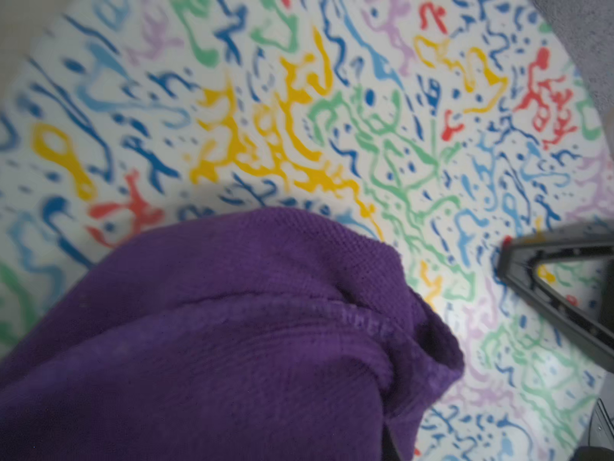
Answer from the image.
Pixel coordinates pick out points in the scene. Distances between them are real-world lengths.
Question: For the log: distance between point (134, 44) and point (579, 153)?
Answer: About 0.183 m

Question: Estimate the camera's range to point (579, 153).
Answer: About 0.112 m

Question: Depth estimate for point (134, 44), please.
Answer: About 0.083 m

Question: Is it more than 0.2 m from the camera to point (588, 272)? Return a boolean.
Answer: False

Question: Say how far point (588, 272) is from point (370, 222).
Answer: About 0.099 m

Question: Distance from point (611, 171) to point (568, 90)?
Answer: About 0.043 m

